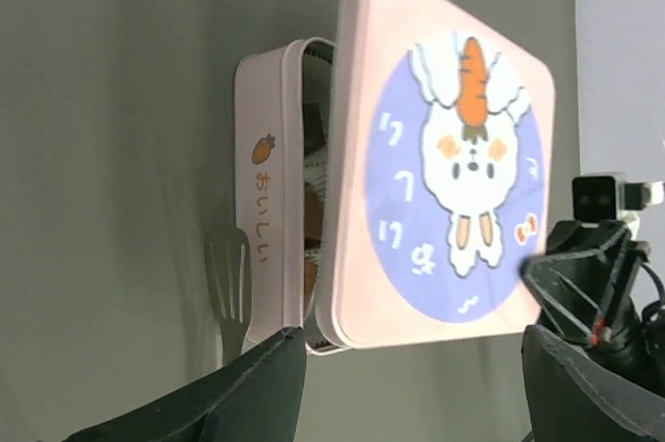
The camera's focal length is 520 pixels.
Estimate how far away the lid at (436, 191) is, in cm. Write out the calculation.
Actual span: about 18.0 cm
Edge pixels: (425, 341), (450, 3)
Apparent span = sqrt((450 - 425)^2 + (341 - 3)^2) = 339 px
Depth = focal length * actual span / apparent span = 520 * 18.0 / 339 = 27.6 cm
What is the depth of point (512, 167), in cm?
32.9
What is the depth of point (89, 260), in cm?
25.1
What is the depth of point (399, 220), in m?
0.262
